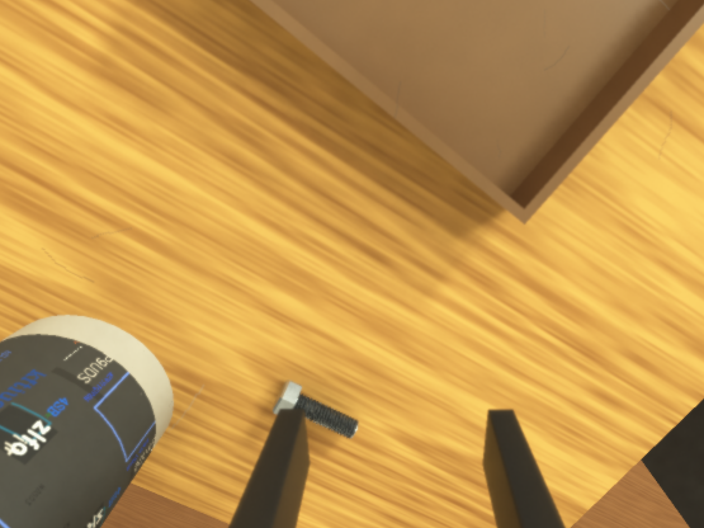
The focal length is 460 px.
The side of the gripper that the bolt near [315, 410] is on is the left.
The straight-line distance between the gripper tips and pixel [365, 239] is 68 mm.
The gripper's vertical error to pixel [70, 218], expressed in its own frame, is 37 mm up.
